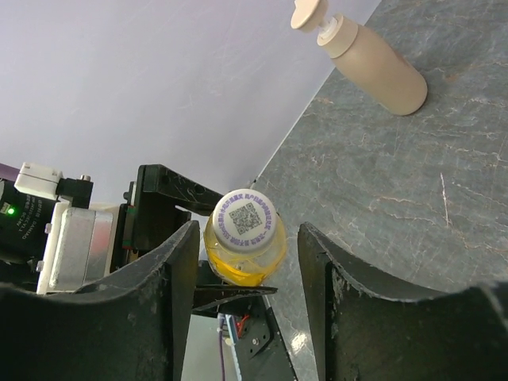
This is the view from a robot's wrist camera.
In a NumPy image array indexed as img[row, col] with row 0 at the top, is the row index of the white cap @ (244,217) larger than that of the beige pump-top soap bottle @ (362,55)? yes
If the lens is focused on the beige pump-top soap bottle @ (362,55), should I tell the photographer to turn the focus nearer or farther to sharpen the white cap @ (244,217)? nearer
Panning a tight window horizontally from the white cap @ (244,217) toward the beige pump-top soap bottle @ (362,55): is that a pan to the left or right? right
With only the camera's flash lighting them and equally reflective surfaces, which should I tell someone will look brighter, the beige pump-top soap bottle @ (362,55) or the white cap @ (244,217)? the white cap
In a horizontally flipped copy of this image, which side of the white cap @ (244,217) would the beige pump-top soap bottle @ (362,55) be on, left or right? left
